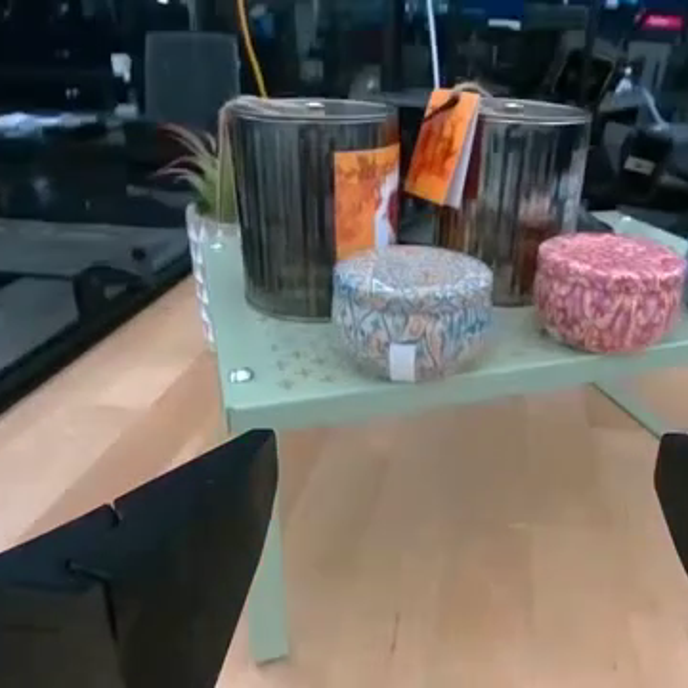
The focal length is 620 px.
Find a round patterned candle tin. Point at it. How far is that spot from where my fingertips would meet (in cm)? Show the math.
Where the fingertips would meet: at (464, 458), depth ≈ 11.0 cm
Round patterned candle tin: at (411, 289), depth ≈ 21.7 cm
Ahead = object depth - fingertip depth = 21.7 - 11.0 = 10.7 cm
Right of the fingertips ≈ -0.8 cm
Down from the fingertips ≈ -4.0 cm
Distance = √(ahead² + right² + down²) = √(10.7² + (-0.8)² + (-4.0)²) = 11.5 cm
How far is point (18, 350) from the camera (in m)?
2.321
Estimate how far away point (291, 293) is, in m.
0.280
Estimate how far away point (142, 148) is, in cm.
200.9
